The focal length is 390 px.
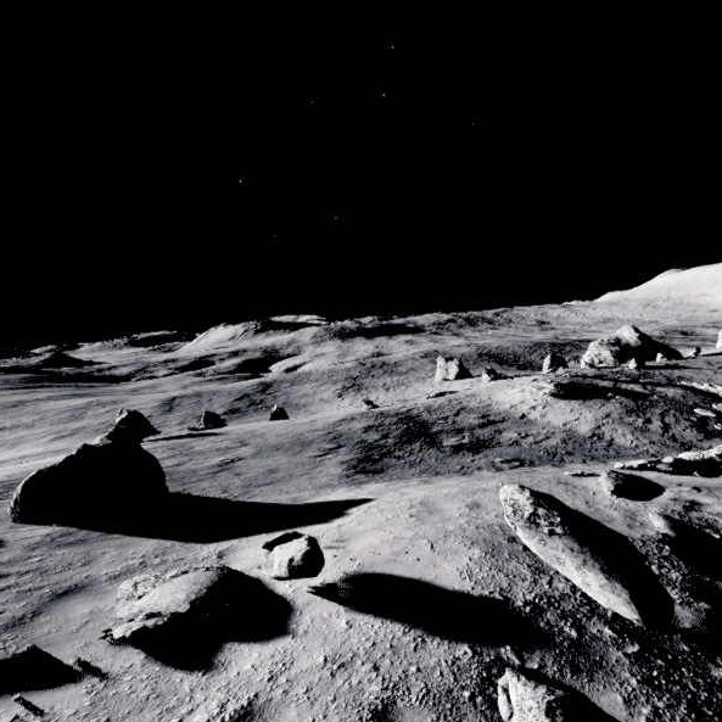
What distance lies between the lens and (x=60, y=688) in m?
3.64

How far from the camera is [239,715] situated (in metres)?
3.28

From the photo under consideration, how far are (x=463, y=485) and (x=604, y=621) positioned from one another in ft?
21.8

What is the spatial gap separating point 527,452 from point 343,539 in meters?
14.0

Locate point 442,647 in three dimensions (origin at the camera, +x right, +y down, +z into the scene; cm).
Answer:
(79, 280, 389)

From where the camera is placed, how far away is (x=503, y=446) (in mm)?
19421

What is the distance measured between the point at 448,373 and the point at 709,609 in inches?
2651

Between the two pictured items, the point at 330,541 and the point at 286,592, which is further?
the point at 330,541

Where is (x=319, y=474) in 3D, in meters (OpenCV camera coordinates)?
(-1.52, 4.16, 14.32)

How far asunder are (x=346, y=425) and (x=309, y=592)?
19.8m

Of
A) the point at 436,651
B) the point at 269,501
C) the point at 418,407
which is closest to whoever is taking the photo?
the point at 436,651

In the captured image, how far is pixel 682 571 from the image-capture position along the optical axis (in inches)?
199

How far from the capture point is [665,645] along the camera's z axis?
12.1 feet

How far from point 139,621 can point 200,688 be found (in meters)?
1.33

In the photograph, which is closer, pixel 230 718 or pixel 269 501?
pixel 230 718

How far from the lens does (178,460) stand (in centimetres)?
1741

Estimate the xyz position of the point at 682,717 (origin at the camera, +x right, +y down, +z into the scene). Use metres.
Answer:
(2.34, 2.61, 2.95)

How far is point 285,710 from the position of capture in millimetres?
3269

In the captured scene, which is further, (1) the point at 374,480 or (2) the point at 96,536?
(1) the point at 374,480

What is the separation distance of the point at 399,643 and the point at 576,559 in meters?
2.02

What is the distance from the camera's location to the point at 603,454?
1843cm

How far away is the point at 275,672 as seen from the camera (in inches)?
147

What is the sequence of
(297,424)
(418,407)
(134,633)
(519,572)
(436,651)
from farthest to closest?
(418,407) → (297,424) → (519,572) → (134,633) → (436,651)
